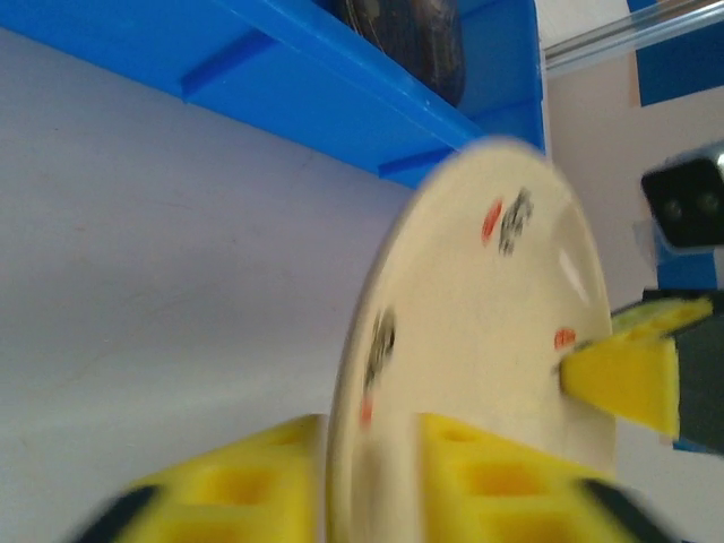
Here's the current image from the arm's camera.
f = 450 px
How far away does the rectangular bright blue plastic bin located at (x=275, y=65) sit from the point where this was shot?
[1] 3.5 inches [2] 6.7 inches [3] 13.1 inches [4] 25.7 inches
=> [2] 6.7 inches
State the distance between the gripper fingertips and the beige plate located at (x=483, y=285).
[1] 3.6 inches [2] 5.2 inches [3] 2.5 inches [4] 1.8 inches
=> [3] 2.5 inches
left or right of the jaws: the rectangular bright blue plastic bin
[1] right [2] left
=> [2] left
Robot, how far up or down in your own frame do you need to shift to line up with the rectangular bright blue plastic bin?
[1] up by 2.7 inches [2] down by 2.7 inches
=> [1] up by 2.7 inches
